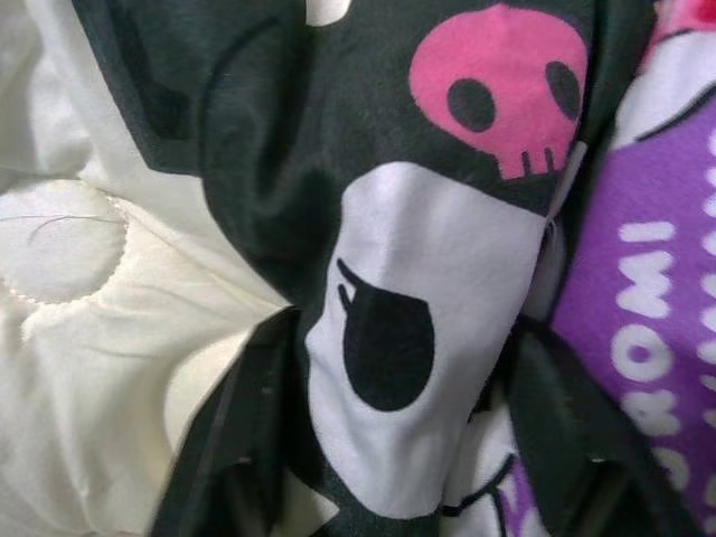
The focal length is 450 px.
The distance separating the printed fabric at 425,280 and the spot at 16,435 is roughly 0.103 m.
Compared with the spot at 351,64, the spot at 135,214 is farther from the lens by 0.036 m.
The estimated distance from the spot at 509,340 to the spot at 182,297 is 0.078 m.
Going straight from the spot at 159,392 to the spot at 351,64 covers 0.091 m.
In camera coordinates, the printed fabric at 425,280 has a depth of 0.074 m.
